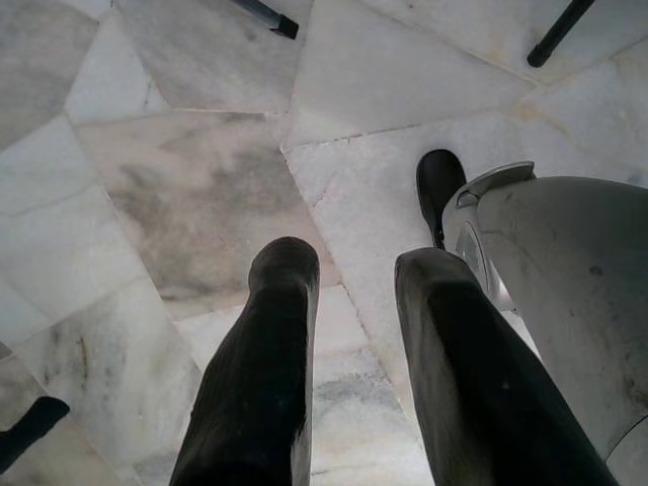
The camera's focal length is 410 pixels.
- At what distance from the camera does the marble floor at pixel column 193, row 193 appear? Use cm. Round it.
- 66 centimeters
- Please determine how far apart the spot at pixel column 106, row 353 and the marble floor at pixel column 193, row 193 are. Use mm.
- 352 millimeters
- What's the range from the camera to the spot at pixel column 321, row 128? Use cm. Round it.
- 61 centimeters
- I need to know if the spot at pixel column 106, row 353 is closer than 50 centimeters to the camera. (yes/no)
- no
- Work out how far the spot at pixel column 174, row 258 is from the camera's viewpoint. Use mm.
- 691 millimeters
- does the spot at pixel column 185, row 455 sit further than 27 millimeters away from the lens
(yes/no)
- yes
